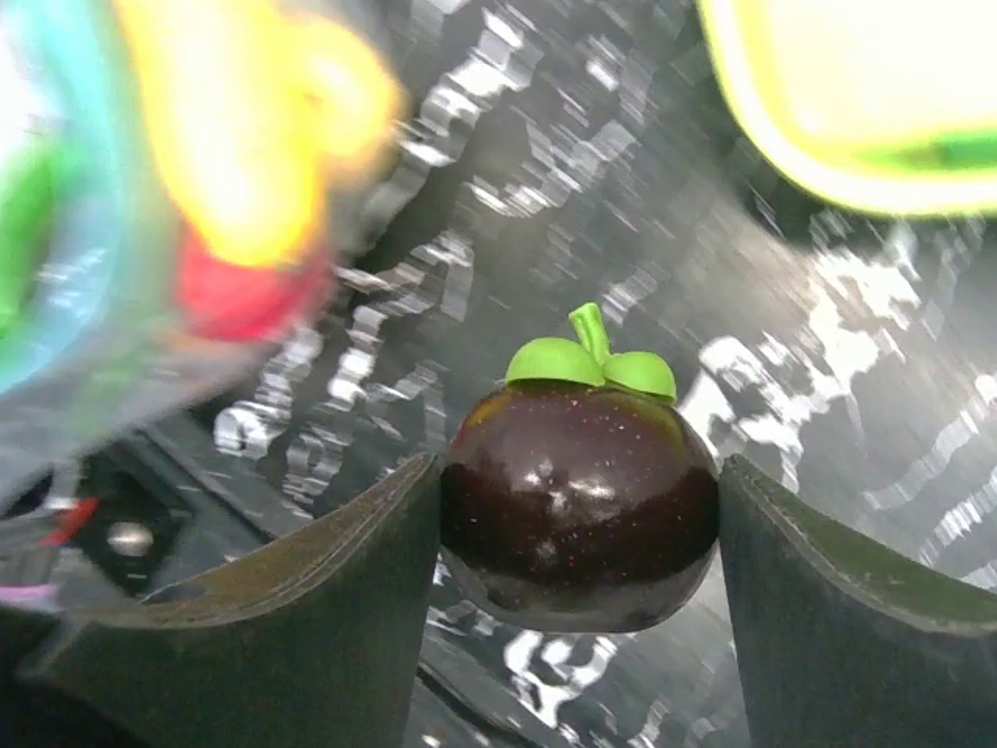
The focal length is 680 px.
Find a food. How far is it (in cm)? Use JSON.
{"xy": [580, 510], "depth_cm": 13.0}
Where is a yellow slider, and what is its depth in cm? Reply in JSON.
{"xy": [226, 112], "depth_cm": 22.0}
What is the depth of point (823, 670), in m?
0.082
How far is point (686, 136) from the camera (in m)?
0.314
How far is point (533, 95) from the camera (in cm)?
32.9
